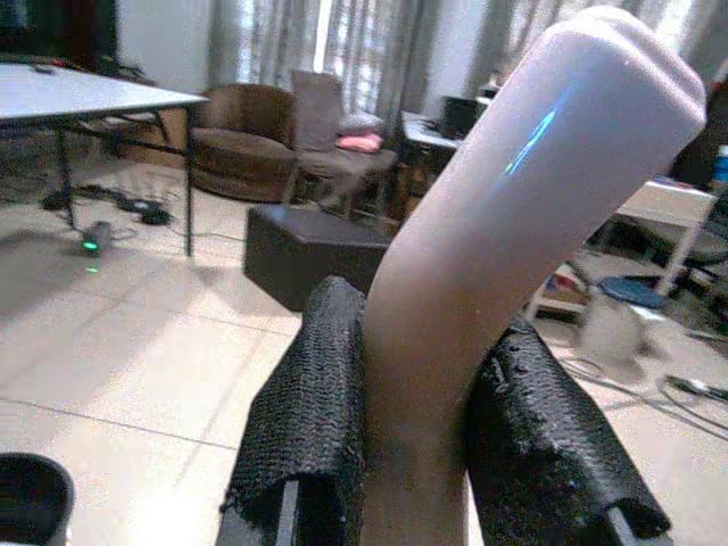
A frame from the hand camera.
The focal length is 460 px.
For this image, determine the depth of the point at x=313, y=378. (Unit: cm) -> The depth is 6.3 centimetres.
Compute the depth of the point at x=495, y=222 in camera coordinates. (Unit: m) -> Approximately 0.064 metres.
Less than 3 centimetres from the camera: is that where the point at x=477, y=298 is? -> Nope.
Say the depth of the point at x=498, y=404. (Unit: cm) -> I'd estimate 6.5 centimetres.
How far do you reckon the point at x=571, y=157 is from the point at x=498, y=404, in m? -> About 0.035 metres, straight-line.
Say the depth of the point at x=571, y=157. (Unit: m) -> Estimated at 0.062 metres.
